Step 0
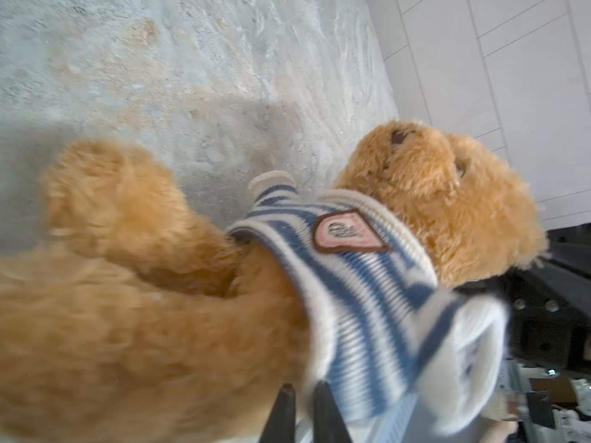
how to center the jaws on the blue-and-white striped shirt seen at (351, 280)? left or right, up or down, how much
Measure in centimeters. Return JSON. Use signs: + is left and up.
{"left_cm": -2.1, "up_cm": 1.8}
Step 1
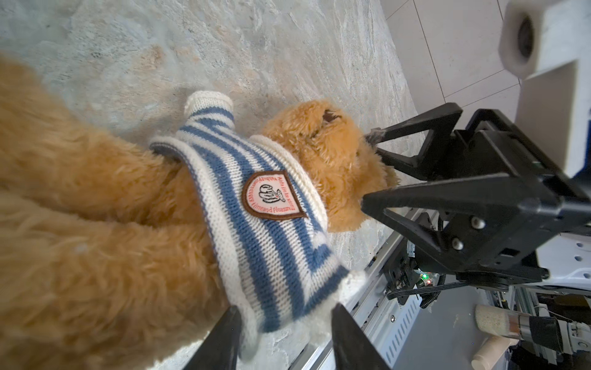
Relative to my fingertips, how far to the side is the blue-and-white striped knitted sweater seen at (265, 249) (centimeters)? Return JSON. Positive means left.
{"left_cm": 0.9}
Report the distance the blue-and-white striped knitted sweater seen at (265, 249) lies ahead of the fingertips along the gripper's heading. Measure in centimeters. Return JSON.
{"answer_cm": 2.4}
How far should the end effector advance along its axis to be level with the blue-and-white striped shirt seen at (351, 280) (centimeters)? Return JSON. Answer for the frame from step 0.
{"answer_cm": 3.6}
